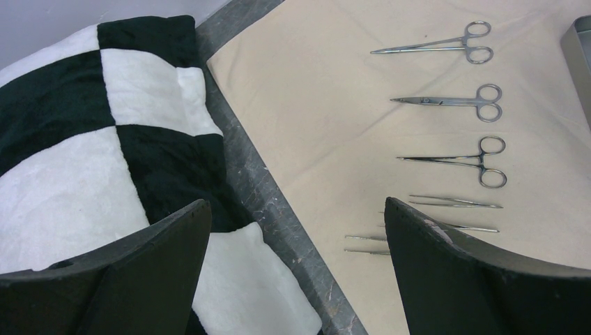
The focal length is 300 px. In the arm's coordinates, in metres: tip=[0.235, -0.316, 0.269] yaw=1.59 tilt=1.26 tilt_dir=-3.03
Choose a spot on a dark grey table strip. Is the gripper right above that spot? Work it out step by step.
Dark grey table strip: pixel (251, 181)
Spot straight below the gripper: (355, 252)
Offset right in the picture ≈ -0.148 m
Offset up in the picture ≈ 0.110 m
Picture right, in the arm's axes = (cos(yaw), sin(yaw)) = (cos(1.59), sin(1.59)) = (-0.019, 1.000)
Picture up, in the arm's axes = (-sin(yaw), cos(yaw)) = (-1.000, -0.019)
Move = offset right * picture right + offset up * picture up = -0.148 * (-0.019, 1.000) + 0.110 * (-1.000, -0.019) = (-0.107, -0.150) m
New position = tip + move = (0.235, -0.316) + (-0.107, -0.150) = (0.128, -0.466) m
Distance to move = sqrt((-0.107)^2 + (-0.150)^2) = 0.184 m
Lined up (within 0.02 m)? 0.184 >= 0.02, so no
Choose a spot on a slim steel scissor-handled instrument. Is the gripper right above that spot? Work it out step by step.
Slim steel scissor-handled instrument: pixel (415, 48)
Spot straight below the gripper: (355, 252)
Offset right in the picture ≈ 0.109 m
Offset up in the picture ≈ 0.280 m
Picture right, in the arm's axes = (cos(yaw), sin(yaw)) = (cos(1.59), sin(1.59)) = (-0.019, 1.000)
Picture up, in the arm's axes = (-sin(yaw), cos(yaw)) = (-1.000, -0.019)
Move = offset right * picture right + offset up * picture up = 0.109 * (-0.019, 1.000) + 0.280 * (-1.000, -0.019) = (-0.282, 0.104) m
New position = tip + move = (0.235, -0.316) + (-0.282, 0.104) = (-0.047, -0.212) m
Distance to move = sqrt((-0.282)^2 + 0.104^2) = 0.301 m
Lined up (within 0.02 m)? 0.301 >= 0.02, so no
